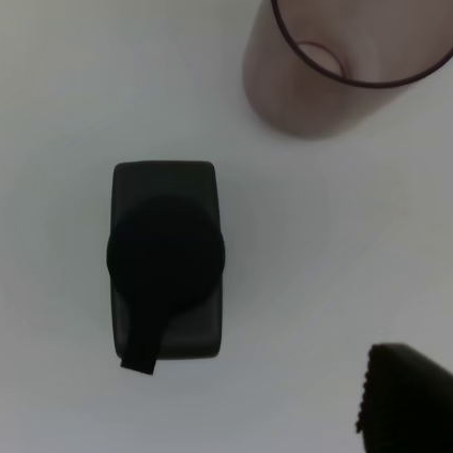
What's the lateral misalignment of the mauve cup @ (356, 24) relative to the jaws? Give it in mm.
85 mm right
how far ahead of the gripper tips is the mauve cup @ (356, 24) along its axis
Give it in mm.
168 mm
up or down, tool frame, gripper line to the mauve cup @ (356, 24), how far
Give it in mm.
42 mm up
